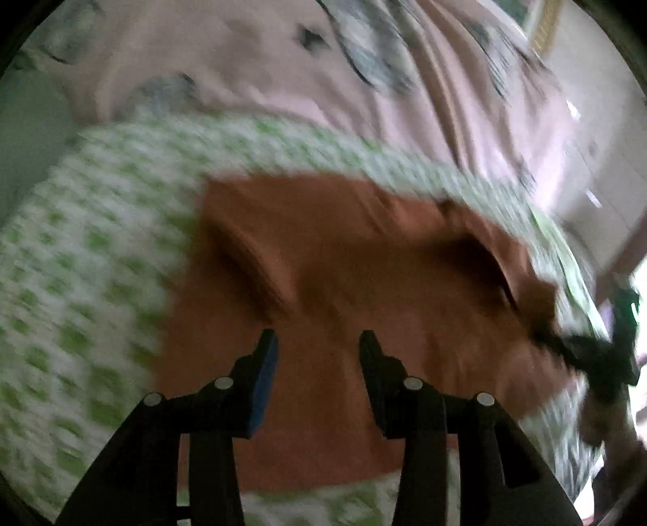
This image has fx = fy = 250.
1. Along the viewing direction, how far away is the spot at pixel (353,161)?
33.3 cm
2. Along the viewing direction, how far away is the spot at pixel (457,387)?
18.2 cm
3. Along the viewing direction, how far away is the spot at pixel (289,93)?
29.0 cm
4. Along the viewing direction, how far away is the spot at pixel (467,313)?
23.4 cm
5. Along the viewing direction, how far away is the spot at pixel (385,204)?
28.4 cm
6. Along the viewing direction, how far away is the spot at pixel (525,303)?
26.0 cm
